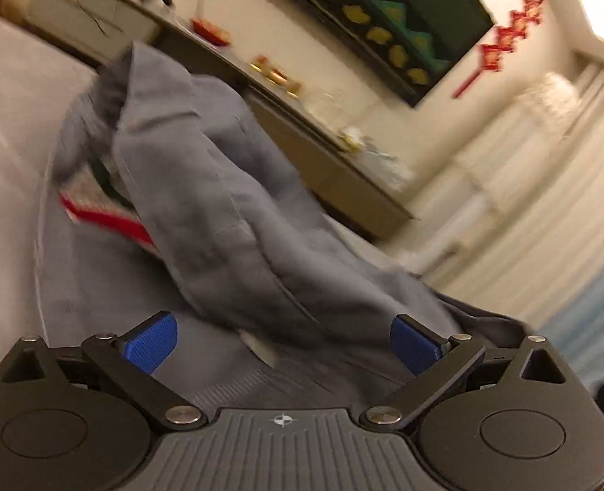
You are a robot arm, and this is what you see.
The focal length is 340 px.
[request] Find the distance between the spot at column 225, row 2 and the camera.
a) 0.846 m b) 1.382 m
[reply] b
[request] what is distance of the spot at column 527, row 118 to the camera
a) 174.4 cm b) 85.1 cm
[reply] a
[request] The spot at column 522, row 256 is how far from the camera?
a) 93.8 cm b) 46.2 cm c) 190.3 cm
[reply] c
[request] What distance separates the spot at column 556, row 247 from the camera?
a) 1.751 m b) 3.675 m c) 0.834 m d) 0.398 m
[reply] a
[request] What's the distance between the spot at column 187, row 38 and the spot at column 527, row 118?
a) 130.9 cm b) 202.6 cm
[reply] b
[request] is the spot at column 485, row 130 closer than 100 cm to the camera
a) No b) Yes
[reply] a
